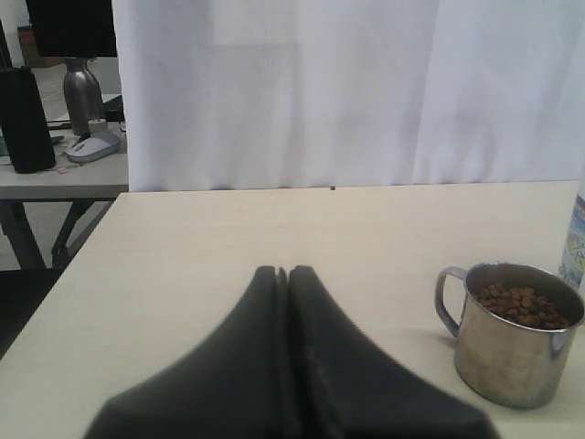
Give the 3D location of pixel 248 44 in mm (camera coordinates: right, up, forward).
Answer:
(-59, 215, 628)

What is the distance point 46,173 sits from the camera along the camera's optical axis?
0.887m

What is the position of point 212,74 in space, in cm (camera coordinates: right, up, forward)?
(-11.2, 17.8, 64.3)

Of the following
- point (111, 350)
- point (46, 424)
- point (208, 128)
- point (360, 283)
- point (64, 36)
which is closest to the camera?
point (46, 424)

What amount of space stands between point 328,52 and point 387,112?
0.416ft

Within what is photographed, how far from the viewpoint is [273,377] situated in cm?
7.4

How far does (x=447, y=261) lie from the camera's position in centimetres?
52.9

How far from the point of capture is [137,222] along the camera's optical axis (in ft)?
2.061

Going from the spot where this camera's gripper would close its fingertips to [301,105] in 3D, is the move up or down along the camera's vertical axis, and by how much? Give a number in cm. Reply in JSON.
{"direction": "up", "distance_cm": 17.1}

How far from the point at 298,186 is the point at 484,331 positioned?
0.434 metres

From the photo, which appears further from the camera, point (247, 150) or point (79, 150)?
point (79, 150)

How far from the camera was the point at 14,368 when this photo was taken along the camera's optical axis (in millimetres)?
387

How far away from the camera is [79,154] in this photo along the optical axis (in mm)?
945

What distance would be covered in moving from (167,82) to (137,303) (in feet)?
1.073

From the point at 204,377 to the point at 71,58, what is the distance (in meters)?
1.116

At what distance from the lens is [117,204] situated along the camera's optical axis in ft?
2.237

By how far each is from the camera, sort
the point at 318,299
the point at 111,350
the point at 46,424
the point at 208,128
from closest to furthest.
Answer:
the point at 318,299, the point at 46,424, the point at 111,350, the point at 208,128

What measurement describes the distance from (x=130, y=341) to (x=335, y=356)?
1.281ft

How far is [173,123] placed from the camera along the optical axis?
0.671 m

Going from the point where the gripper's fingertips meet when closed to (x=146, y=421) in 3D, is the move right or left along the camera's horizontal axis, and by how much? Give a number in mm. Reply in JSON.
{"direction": "left", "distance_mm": 18}

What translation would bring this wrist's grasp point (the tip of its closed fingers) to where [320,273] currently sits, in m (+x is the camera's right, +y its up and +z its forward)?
(0.032, -0.052, 0.390)

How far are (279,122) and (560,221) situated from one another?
41.5cm

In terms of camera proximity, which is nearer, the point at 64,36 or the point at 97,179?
the point at 97,179

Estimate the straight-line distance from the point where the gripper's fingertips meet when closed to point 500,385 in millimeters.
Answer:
291

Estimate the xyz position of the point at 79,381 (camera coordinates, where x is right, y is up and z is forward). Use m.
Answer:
(-0.173, -0.150, 0.373)

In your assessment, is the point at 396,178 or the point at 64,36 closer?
the point at 396,178

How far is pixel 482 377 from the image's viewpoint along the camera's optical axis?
350 mm
